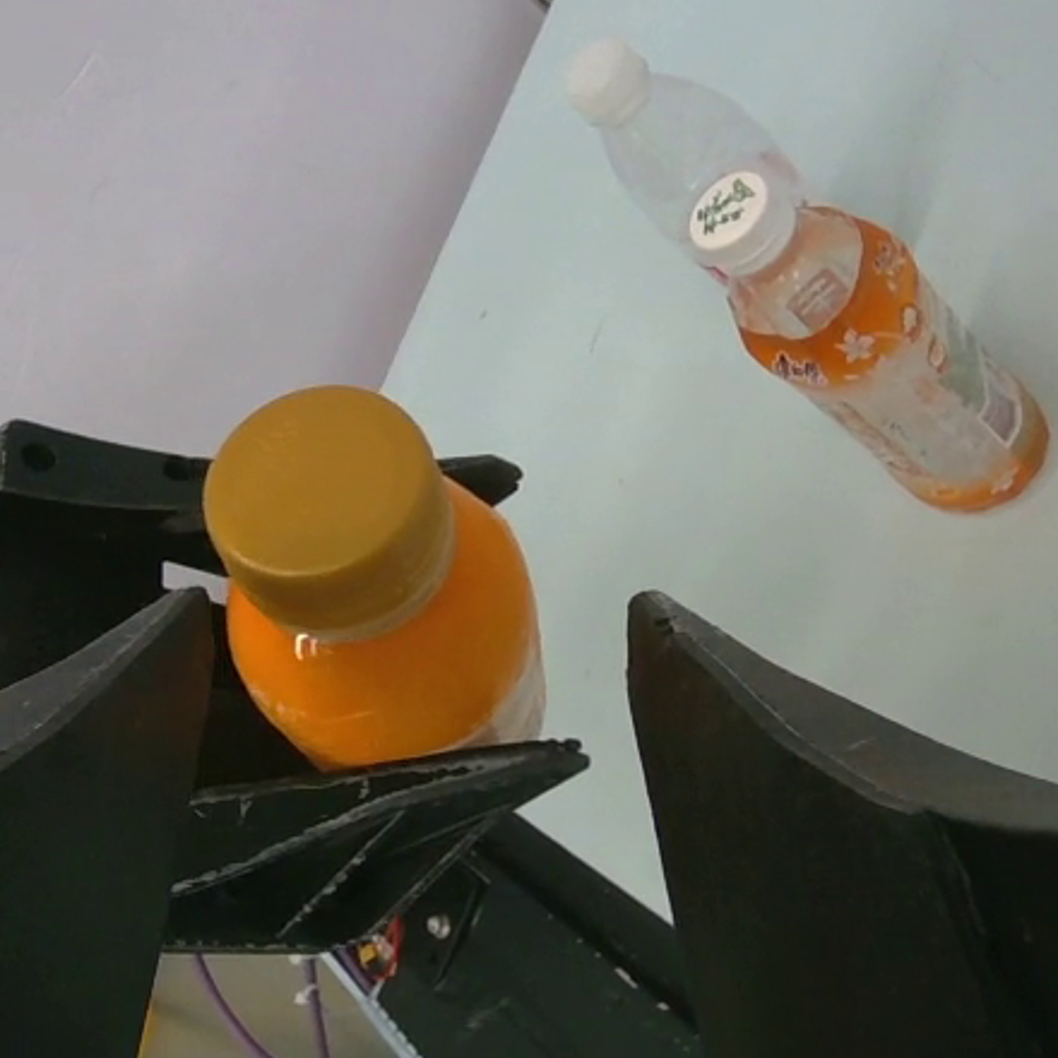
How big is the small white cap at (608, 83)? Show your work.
Real size ~ 3.4 cm
Edge pixels: (578, 53), (635, 109)
Size in the image = sqrt((635 - 578)**2 + (109 - 53)**2) = 80 px
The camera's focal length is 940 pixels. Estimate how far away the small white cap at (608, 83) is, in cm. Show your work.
Depth = focal length * real size / size in the image = 940 * 3.4 / 80 = 40.0 cm
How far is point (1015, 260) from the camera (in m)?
0.457
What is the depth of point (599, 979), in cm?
48.3
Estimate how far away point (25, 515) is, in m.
0.207
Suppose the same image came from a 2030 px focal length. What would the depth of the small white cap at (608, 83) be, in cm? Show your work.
Depth = focal length * real size / size in the image = 2030 * 3.4 / 80 = 86.3 cm
